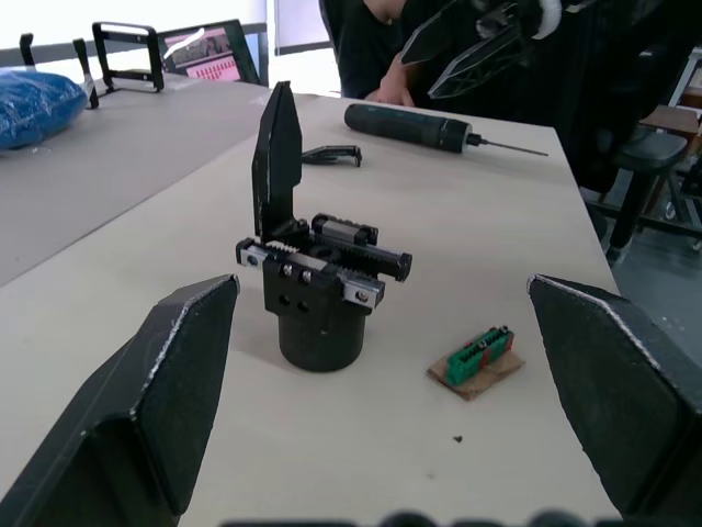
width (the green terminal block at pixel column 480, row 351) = 0.015 metres
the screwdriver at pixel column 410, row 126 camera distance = 0.564 metres
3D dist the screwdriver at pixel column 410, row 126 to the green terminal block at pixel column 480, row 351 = 0.400 metres
